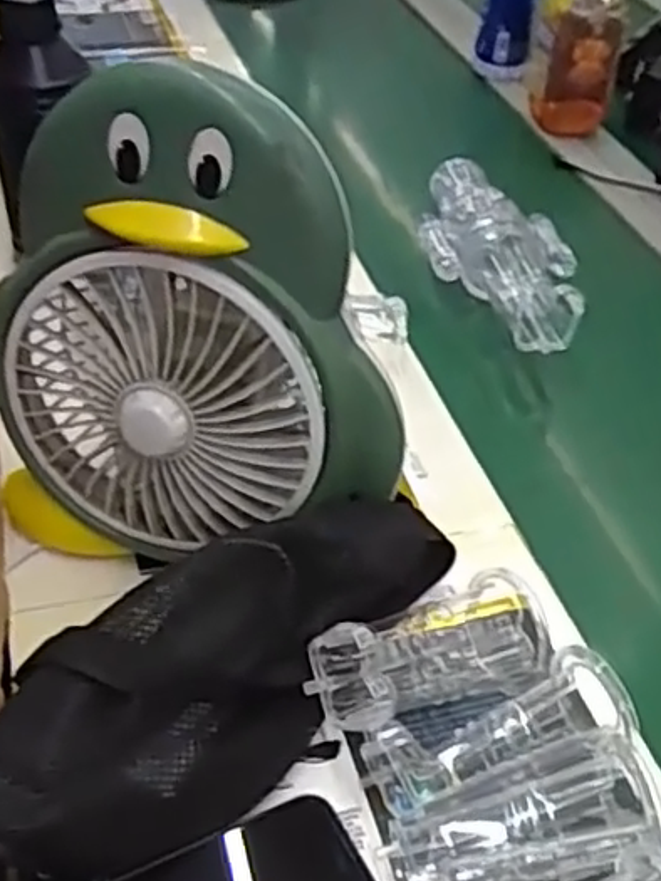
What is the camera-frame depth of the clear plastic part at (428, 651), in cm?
53.5
